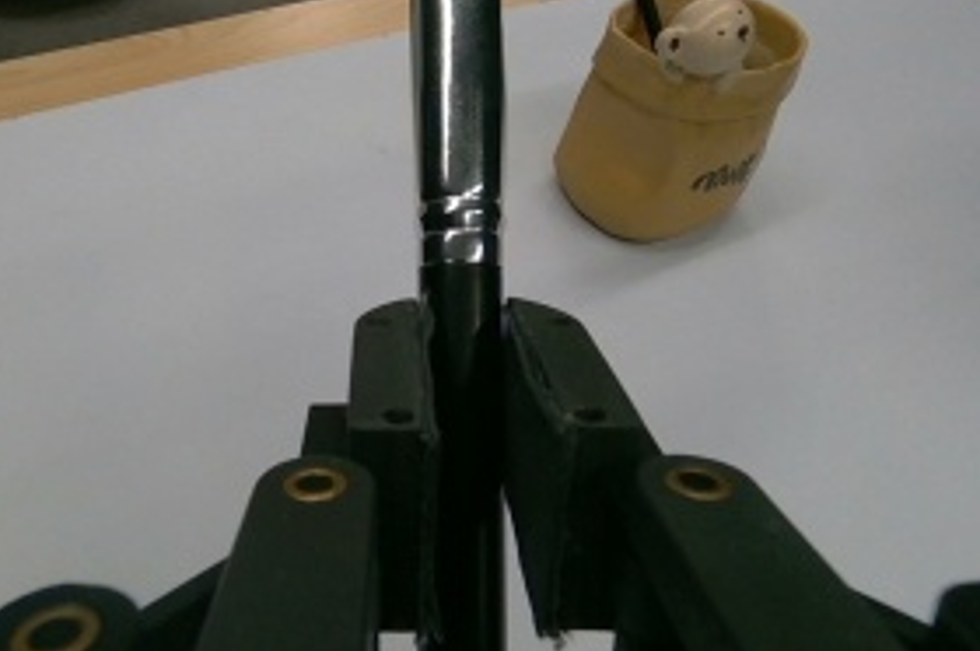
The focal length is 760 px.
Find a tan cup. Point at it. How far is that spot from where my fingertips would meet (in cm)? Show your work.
Where the fingertips would meet: at (451, 371), depth ≈ 11.4 cm
Tan cup: at (659, 148), depth ≈ 28.7 cm
Forward = object depth − fingertip depth = 28.7 − 11.4 = 17.3 cm
Right of the fingertips ≈ 9.4 cm
Down from the fingertips ≈ -7.3 cm
Distance = √(forward² + right² + down²) = √(17.3² + 9.4² + (-7.3)²) = 21.0 cm
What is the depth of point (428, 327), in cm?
9.0
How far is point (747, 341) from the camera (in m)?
0.28
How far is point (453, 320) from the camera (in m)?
0.09
